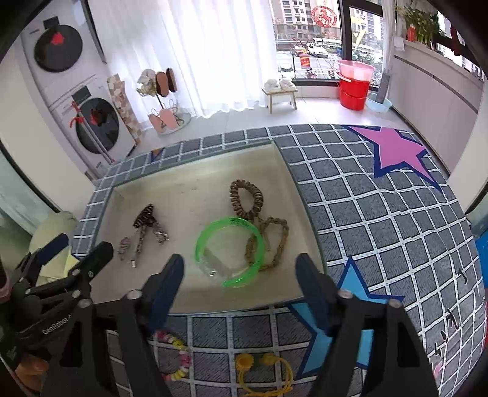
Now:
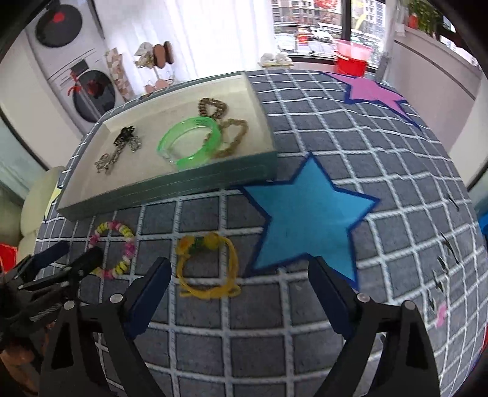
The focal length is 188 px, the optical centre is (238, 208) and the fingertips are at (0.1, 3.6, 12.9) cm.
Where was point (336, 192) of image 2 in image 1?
[370, 300]
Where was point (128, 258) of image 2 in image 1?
[185, 368]
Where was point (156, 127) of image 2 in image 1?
[182, 211]
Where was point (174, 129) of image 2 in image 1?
[208, 229]
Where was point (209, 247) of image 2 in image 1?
[266, 363]
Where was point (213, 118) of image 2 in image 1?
[252, 216]
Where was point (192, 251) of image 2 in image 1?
[251, 367]
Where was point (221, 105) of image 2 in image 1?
[257, 195]
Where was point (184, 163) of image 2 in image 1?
[231, 284]
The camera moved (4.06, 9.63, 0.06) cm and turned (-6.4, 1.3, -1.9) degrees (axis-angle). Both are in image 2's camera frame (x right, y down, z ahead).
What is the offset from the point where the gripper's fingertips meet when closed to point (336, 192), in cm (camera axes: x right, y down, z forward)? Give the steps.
Same point in image 1: (370, 300)
Lens distortion: too large to triangulate
Estimated depth: about 15.3 cm
Right of the camera: about 8.8 cm
Down from the camera: about -1.4 cm
Offset = (right, down, depth) - fingertips = (8.8, -1.4, 15.3) - (0.1, 3.6, 12.9) = (8.7, -5.0, 2.4) cm
Between the fingers? no
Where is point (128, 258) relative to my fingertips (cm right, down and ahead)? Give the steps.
Same point in image 1: (185, 368)
Lens distortion: too large to triangulate
Estimated depth: about 14.6 cm
Right of the camera: about -10.1 cm
Down from the camera: about 4.6 cm
Offset = (right, down, depth) - fingertips = (-10.1, 4.6, 14.6) - (0.1, 3.6, 12.9) = (-10.2, 1.0, 1.7) cm
Between the fingers? no
